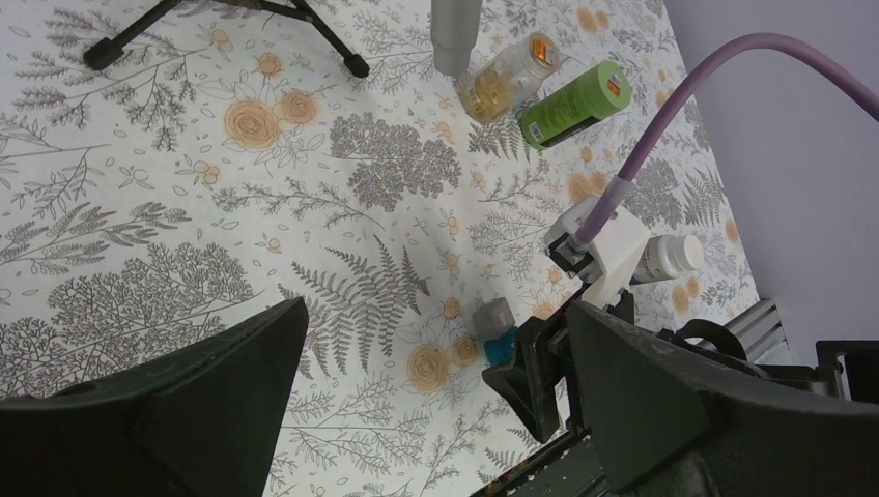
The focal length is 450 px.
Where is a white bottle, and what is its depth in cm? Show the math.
Pixel: (673, 256)
Opposite edges: (662, 235), (669, 279)
Apparent span = sqrt((669 - 662)^2 + (279 - 235)^2) = 45 px
Real span ≈ 4.9 cm
Distance from the camera = focal length * real span / apparent span = 450 * 4.9 / 45 = 49.0 cm
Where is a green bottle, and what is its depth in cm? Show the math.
Pixel: (593, 97)
Opposite edges: (522, 133), (625, 78)
Apparent span = sqrt((625 - 522)^2 + (133 - 78)^2) = 117 px
Real span ≈ 11.5 cm
Distance from the camera = focal length * real span / apparent span = 450 * 11.5 / 117 = 44.2 cm
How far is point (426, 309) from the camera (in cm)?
38.6
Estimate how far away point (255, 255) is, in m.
0.318
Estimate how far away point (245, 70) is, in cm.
34.0
